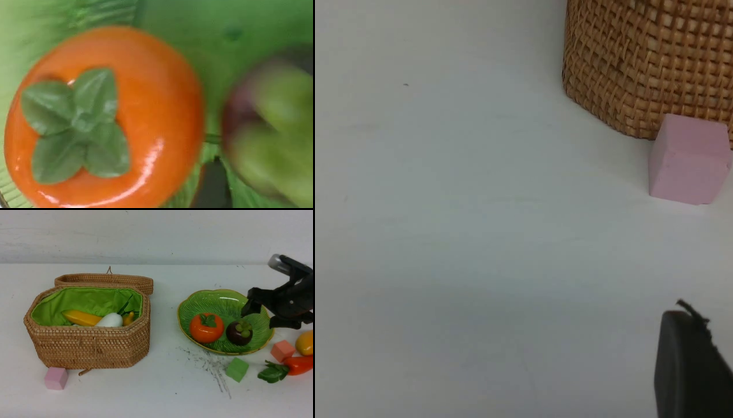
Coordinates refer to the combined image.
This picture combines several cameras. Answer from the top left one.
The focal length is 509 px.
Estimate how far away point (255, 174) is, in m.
0.177
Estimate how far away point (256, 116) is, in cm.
17.7
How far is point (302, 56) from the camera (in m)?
0.181
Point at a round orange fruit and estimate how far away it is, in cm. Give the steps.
Location: (143, 130)
Opposite edges: (33, 67), (177, 189)
Apparent size = sqrt((177 - 33)^2 + (189 - 67)^2) = 189 px
Physical size ≈ 7.7 cm
Distance = focal length * physical size / apparent size = 509 * 7.7 / 189 = 20.7 cm
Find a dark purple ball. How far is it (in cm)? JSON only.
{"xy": [300, 124], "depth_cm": 16.5}
